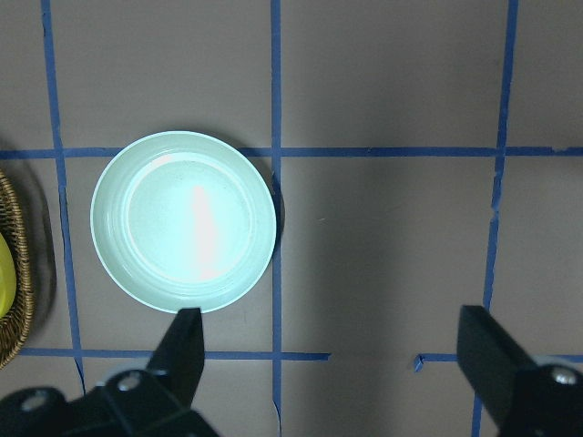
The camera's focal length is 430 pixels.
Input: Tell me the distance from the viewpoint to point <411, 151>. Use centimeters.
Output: 45.5
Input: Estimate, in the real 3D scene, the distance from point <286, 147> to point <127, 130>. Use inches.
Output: 6.8
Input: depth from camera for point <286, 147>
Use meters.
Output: 0.458
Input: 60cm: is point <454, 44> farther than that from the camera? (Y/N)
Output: N
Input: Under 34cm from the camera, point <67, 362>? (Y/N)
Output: N
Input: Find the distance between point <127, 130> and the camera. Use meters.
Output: 0.459
